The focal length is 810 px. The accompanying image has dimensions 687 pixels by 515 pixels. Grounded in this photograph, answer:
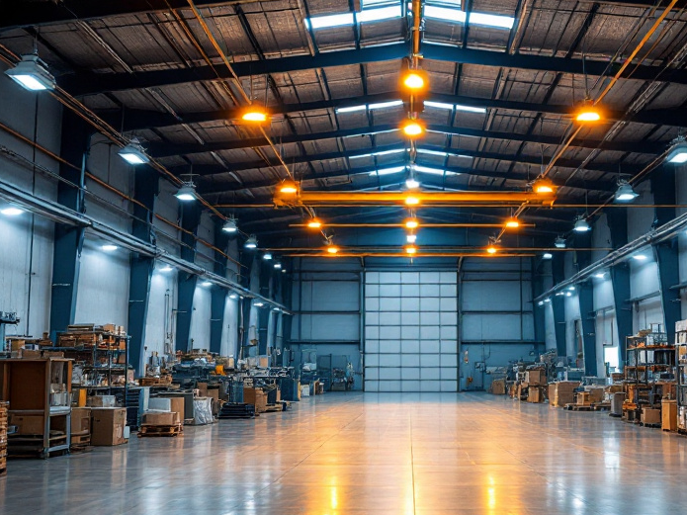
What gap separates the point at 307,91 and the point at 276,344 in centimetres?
2502

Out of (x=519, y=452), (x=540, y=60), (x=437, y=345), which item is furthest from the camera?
(x=437, y=345)

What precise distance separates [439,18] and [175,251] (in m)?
15.9

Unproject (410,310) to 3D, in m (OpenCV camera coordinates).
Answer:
(3.75, 2.93, 44.79)

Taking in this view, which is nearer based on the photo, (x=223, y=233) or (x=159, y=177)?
(x=159, y=177)

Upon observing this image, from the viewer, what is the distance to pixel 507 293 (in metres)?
45.9

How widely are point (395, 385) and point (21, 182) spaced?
29060 millimetres

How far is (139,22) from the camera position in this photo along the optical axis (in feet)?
55.5

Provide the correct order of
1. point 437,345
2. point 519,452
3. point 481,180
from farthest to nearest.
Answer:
1. point 437,345
2. point 481,180
3. point 519,452

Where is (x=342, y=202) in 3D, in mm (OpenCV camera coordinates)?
(0, -1687, 24705)

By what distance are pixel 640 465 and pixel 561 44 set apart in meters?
9.87

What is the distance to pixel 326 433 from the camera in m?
19.7

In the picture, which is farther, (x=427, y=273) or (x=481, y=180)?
(x=427, y=273)

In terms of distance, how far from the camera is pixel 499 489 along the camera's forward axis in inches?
414

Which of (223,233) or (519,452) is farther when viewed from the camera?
(223,233)

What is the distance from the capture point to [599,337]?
36.1 metres

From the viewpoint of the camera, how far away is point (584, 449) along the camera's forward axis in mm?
15573

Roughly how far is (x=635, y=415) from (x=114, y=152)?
681 inches

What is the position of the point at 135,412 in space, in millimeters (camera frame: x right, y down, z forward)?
(-5174, 3889, 21145)

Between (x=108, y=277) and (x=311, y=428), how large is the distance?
27.2 feet

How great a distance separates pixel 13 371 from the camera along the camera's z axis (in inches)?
597

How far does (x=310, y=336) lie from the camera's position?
4695 cm

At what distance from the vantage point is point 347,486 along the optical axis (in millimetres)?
10968
